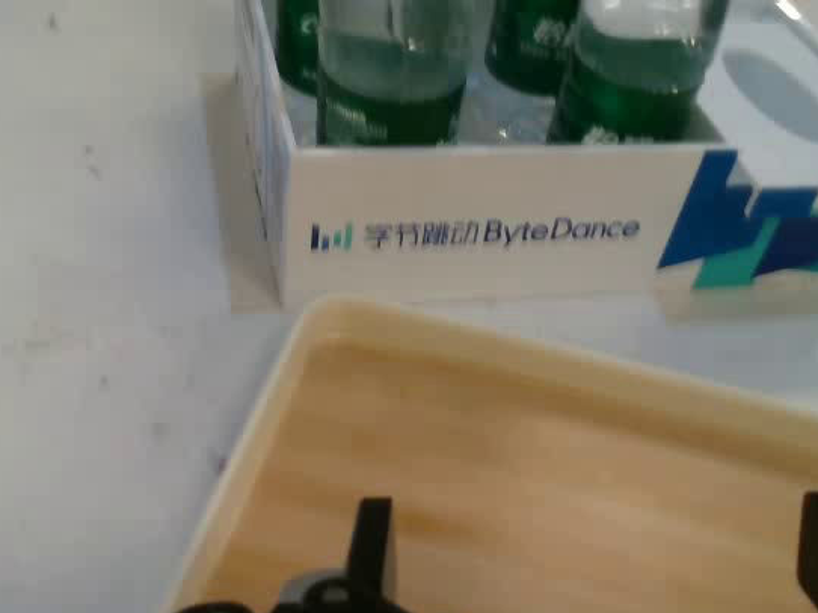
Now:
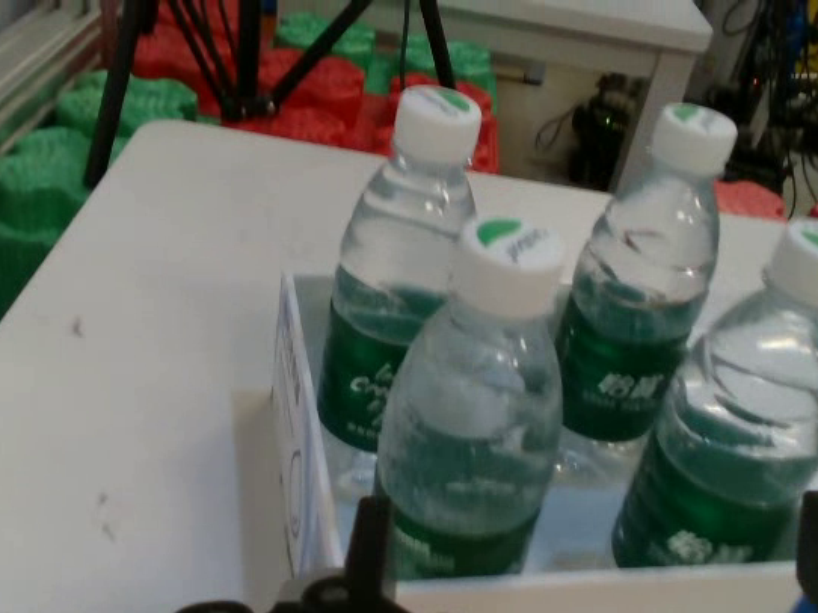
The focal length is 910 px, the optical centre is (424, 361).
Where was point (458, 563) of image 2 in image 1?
[390, 132]
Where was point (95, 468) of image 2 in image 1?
[78, 128]
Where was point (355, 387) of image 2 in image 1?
[306, 29]
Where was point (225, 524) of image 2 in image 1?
[199, 170]
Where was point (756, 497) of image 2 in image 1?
[657, 81]
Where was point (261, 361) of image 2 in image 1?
[227, 51]
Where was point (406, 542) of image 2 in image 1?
[345, 117]
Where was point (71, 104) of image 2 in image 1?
out of view
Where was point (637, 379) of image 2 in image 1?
[569, 25]
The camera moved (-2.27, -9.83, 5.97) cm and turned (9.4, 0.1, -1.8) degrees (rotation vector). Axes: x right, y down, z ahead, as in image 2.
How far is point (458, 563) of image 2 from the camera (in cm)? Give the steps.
Same point in image 1: (390, 132)
Lens distortion: small
Without the rotation = (390, 132) rotated by (-9.4, -0.1, 1.8) degrees = (394, 285)
Parallax in y = 285 − 563 = -278 px
Pixels from centre = 285 − 361 = -76 px
Depth = (focal length × move down − pixels from centre × move ahead) ÷ parallax = (910 × (-9.83) − (-76) × 5.97) ÷ (-278) = (-8945.3 − (-453.72)) ÷ (-278) = -8491.58 ÷ (-278) = 30.5 cm
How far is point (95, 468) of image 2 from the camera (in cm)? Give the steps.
Same point in image 1: (78, 128)
Lens distortion: small
Without the rotation = (78, 128) rotated by (-9.4, -0.1, 1.8) degrees = (91, 272)
Parallax in y = 272 − 468 = -196 px
Pixels from centre = 272 − 361 = -89 px
Depth = (focal length × move down − pixels from centre × move ahead) ÷ parallax = (910 × (-9.83) − (-89) × 5.97) ÷ (-196) = (-8945.3 − (-531.33)) ÷ (-196) = -8413.97 ÷ (-196) = 42.9 cm
